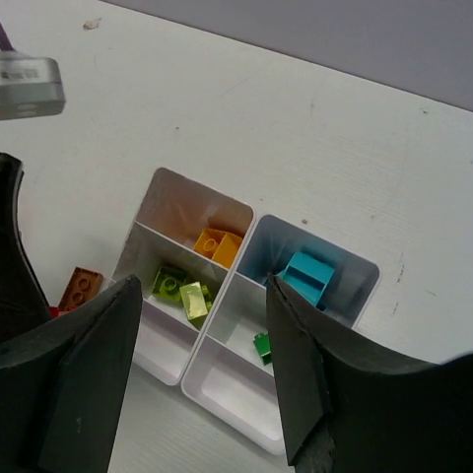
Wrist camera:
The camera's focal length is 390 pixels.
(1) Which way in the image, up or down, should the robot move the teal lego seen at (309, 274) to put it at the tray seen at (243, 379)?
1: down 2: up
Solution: 1: down
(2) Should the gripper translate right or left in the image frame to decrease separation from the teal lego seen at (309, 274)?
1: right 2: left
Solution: 1: right
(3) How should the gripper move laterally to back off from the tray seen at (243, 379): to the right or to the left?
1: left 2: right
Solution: 1: left
